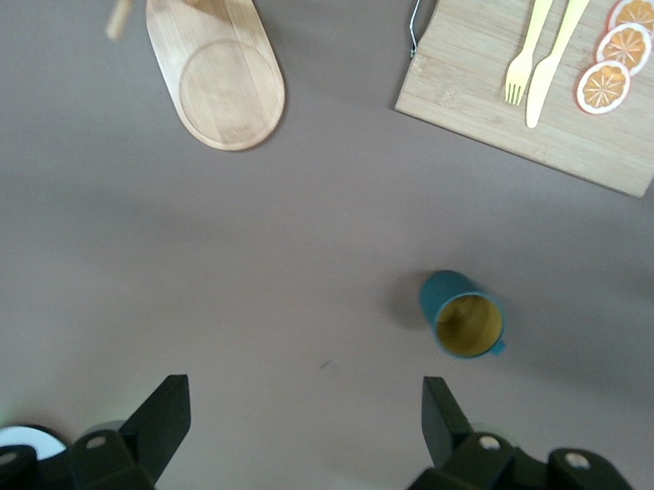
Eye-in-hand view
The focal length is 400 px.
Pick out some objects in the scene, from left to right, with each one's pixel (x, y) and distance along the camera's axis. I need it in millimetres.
1. wooden cutting board: [222, 75]; 476 mm
2. wooden cutting board: [455, 81]; 465 mm
3. blue mug: [467, 322]; 515 mm
4. yellow fork: [519, 70]; 456 mm
5. yellow knife: [544, 72]; 456 mm
6. orange slice: [605, 85]; 458 mm
7. orange slice: [629, 44]; 447 mm

